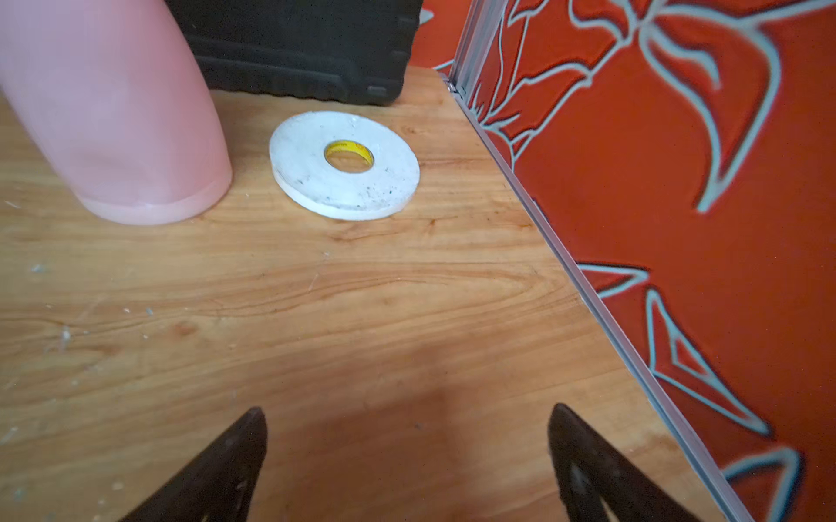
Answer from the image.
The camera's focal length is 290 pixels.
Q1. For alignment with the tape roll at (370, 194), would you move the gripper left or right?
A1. left

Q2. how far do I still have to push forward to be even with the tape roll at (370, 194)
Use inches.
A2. 6.5

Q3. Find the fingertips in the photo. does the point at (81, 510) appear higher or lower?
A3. lower

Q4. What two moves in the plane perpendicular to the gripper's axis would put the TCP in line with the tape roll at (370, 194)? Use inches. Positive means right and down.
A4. [-1.3, -1.0]

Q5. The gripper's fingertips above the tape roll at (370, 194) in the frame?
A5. no

